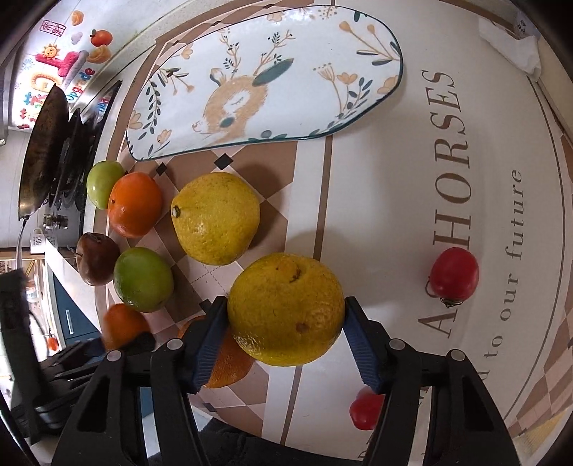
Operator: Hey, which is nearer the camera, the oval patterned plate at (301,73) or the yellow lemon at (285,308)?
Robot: The closer one is the yellow lemon.
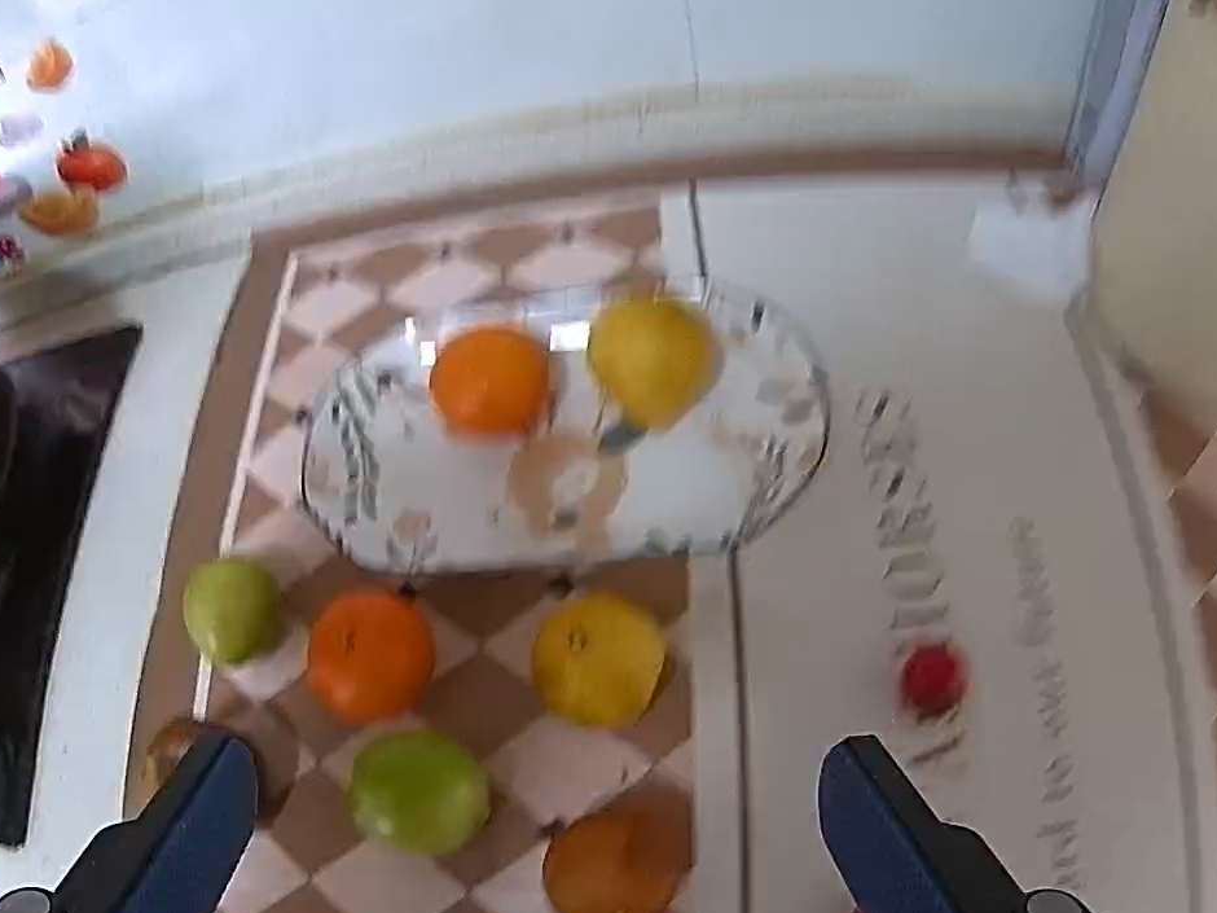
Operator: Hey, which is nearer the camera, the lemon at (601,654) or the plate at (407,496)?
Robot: The closer one is the lemon.
